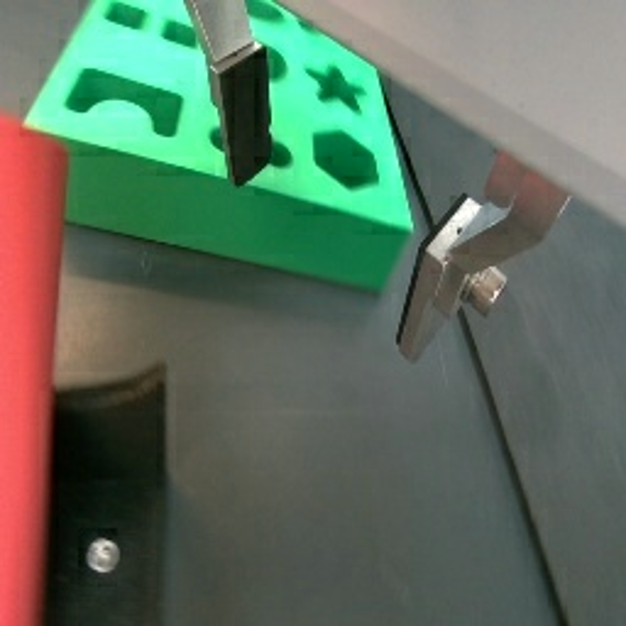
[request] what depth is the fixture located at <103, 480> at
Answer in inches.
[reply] 6.7 inches
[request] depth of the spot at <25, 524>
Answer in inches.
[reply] 4.2 inches
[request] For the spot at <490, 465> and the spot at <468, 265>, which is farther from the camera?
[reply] The spot at <490, 465>
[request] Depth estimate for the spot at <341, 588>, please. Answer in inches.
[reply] 7.2 inches
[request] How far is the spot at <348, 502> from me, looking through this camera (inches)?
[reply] 8.1 inches
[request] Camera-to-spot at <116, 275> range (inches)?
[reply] 9.1 inches
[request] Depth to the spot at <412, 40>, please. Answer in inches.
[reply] 2.8 inches
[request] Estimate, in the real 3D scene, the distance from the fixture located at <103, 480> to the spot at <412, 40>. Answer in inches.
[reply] 6.9 inches
